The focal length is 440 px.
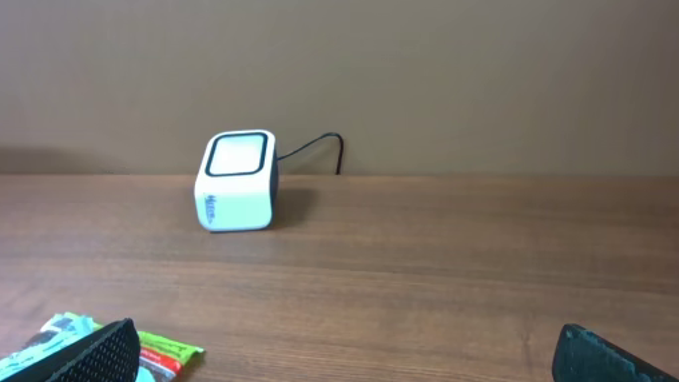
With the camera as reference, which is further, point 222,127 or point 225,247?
point 222,127

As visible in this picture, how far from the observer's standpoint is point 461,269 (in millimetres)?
418

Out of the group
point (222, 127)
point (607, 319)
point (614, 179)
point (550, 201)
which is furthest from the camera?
point (222, 127)

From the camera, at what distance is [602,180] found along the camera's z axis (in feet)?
1.838

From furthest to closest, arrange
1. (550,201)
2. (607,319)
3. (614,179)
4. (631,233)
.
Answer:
1. (614,179)
2. (550,201)
3. (631,233)
4. (607,319)

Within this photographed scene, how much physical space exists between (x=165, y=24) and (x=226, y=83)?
11.2cm

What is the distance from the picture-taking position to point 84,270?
1.534 feet

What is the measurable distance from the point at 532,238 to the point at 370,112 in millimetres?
267

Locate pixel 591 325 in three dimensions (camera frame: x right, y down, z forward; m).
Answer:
(0.201, 0.107, 0.341)

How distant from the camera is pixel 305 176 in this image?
648 mm

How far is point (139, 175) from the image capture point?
0.707 m

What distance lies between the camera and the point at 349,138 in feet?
2.036

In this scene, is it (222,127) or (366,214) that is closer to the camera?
(366,214)

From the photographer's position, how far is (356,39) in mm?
555

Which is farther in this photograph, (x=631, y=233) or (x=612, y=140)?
(x=612, y=140)

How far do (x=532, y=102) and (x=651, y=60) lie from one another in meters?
0.137

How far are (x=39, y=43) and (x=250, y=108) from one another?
33.5cm

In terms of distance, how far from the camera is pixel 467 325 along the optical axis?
35.2cm

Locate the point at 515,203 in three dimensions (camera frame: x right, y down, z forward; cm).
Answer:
(21.5, 1.6, 52.7)

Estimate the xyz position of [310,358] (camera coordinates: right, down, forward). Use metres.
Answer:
(-0.022, 0.128, 0.333)

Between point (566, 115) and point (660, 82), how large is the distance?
110 millimetres

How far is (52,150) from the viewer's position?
2.402 feet

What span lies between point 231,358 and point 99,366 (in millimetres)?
278
